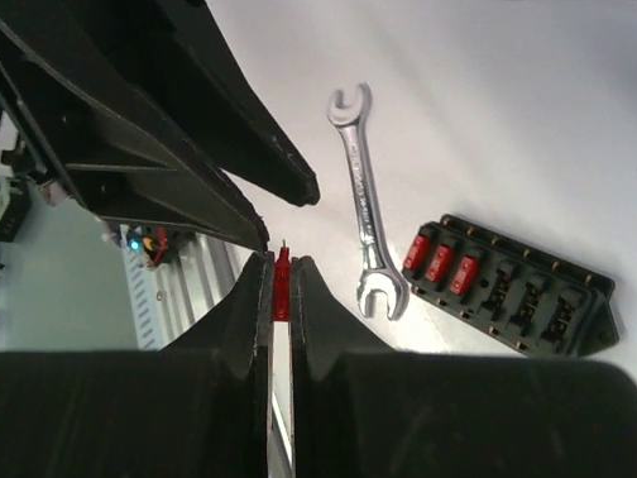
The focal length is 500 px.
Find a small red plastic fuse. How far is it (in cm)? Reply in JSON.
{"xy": [418, 251], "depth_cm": 27.2}
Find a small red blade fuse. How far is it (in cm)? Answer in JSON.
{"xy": [283, 261], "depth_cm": 13.3}
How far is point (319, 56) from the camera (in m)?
0.412
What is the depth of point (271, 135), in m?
0.160
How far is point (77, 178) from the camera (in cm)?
18.3
